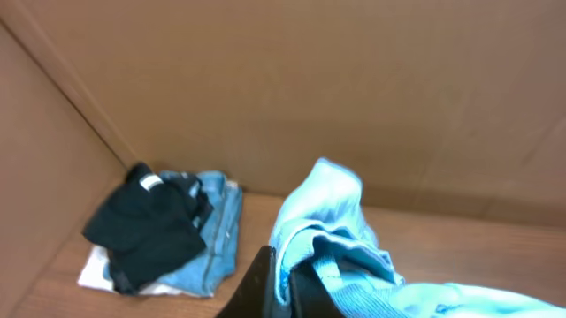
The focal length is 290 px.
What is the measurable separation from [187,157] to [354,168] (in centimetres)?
37.6

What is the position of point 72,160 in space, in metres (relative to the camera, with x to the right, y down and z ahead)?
(-0.495, 0.001, 0.668)

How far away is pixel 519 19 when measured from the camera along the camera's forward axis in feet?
1.064

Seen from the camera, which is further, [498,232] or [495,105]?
[498,232]

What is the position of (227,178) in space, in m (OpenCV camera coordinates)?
(-0.136, 0.046, 0.698)

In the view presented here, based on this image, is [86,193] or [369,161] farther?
[86,193]

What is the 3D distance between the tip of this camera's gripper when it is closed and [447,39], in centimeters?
38.0

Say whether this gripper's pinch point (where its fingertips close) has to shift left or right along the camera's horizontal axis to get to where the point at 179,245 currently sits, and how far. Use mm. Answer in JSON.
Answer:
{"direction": "left", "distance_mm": 189}

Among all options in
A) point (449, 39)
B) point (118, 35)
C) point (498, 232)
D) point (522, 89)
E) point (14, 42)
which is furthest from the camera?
point (498, 232)

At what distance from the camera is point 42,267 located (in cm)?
63.3

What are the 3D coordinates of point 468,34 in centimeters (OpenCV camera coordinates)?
(22.5, -15.3, 34.6)

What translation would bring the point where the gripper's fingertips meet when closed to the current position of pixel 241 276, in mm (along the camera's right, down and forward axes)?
(-85, 206, 491)

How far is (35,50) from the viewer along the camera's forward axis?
1.703ft

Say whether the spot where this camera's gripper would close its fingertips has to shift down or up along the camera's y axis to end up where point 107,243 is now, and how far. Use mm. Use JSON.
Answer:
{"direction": "down", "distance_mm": 120}

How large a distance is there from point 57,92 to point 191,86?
1.086 ft

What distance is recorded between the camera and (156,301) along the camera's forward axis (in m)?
0.567

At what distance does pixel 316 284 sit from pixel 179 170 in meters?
0.708

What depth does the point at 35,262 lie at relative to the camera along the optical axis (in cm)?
61.8

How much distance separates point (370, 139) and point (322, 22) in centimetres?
21.9

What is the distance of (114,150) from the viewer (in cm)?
72.5

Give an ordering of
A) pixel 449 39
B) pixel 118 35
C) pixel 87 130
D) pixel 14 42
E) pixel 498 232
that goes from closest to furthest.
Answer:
pixel 449 39 < pixel 118 35 < pixel 14 42 < pixel 498 232 < pixel 87 130

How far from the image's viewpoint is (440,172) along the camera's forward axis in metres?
0.529

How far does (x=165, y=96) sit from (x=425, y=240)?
598mm

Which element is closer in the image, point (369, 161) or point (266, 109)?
point (266, 109)

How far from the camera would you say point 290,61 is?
425 millimetres

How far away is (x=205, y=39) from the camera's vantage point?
0.427 metres

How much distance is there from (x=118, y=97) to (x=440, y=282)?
2.366ft
